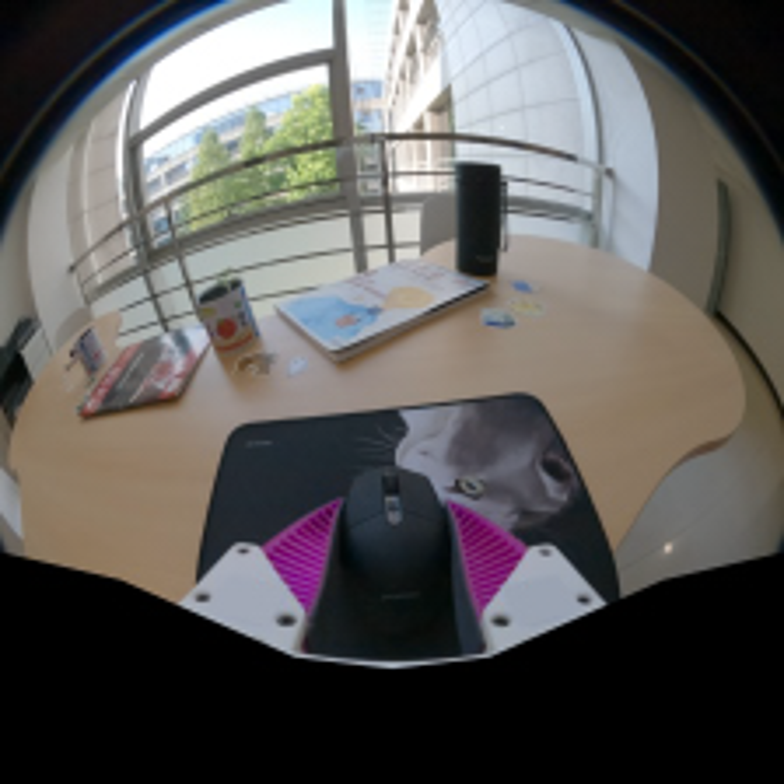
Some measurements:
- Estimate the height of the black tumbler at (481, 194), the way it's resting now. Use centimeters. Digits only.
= 19.5
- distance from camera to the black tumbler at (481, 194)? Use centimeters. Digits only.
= 41.1
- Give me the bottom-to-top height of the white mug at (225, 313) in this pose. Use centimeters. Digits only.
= 8.3
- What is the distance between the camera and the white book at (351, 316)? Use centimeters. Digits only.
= 39.7
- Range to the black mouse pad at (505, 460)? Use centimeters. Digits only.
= 22.6
